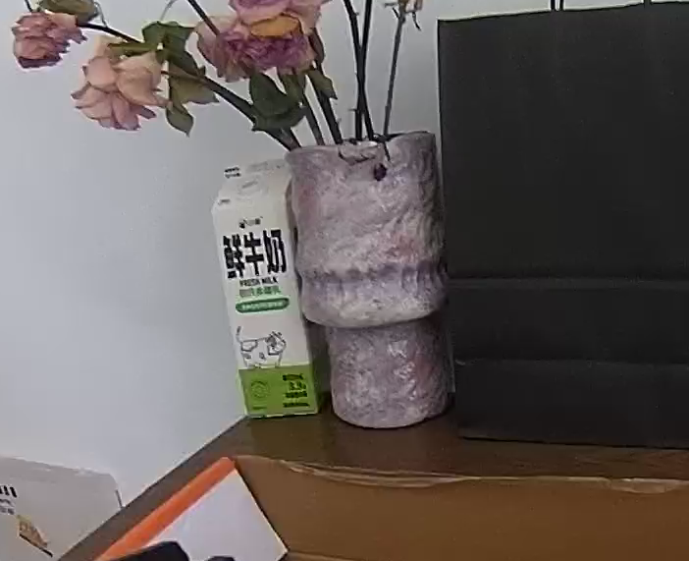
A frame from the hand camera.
* **nearer the camera, the spot at pixel (583, 365) or the spot at pixel (89, 327):** spot at pixel (583, 365)
* **more distant: the spot at pixel (536, 63) or the spot at pixel (297, 405):** spot at pixel (297, 405)
* **distance from camera to the spot at pixel (191, 257) (inches):** 32.3
* **distance between the spot at pixel (536, 63) and the spot at pixel (93, 224) (inches):** 23.4
* **nearer of the spot at pixel (394, 82) and the spot at pixel (93, 224):** spot at pixel (394, 82)
